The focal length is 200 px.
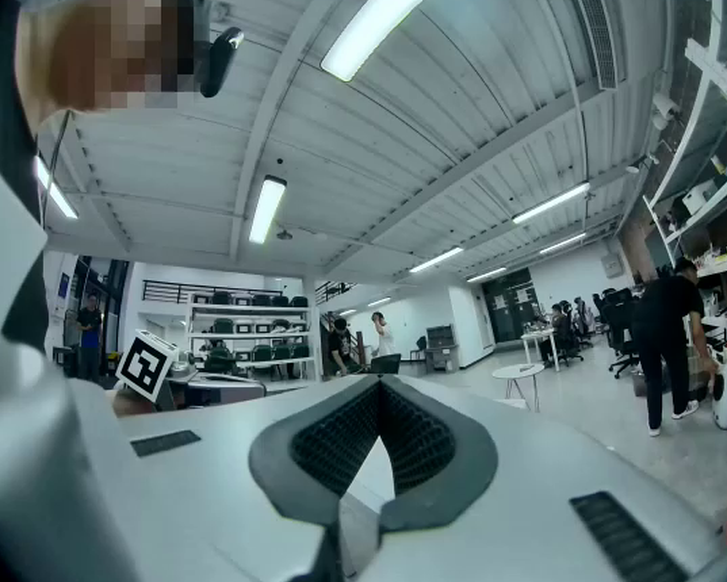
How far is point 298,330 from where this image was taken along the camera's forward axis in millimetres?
3653

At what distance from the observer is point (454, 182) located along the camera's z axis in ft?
6.62

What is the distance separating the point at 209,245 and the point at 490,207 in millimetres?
4851

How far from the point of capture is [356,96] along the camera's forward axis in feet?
4.05

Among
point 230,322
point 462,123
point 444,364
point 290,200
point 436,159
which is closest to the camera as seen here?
point 462,123

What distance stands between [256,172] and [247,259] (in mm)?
2213

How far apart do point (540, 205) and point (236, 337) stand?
16.288 feet

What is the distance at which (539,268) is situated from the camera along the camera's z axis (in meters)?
4.38

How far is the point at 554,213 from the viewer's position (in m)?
2.90

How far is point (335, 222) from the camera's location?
3.05 metres

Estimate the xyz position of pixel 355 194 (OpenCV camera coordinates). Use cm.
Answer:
(-11.6, -122.9, 244.9)

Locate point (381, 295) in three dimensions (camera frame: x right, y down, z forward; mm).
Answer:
(477, 131, 5578)

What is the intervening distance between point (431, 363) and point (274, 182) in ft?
19.18

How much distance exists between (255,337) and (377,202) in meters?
2.84

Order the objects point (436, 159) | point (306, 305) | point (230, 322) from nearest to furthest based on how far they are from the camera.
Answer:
point (436, 159) → point (230, 322) → point (306, 305)

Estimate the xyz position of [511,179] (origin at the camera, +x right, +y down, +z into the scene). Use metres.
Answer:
(2.018, -1.524, 2.180)

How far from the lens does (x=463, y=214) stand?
302.9 centimetres

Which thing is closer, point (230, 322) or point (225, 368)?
point (225, 368)

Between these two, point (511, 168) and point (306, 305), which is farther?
point (306, 305)

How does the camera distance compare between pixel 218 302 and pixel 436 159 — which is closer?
pixel 436 159

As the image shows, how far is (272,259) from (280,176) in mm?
2282

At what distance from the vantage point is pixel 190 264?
3140mm

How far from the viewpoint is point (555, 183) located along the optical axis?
2.14 metres
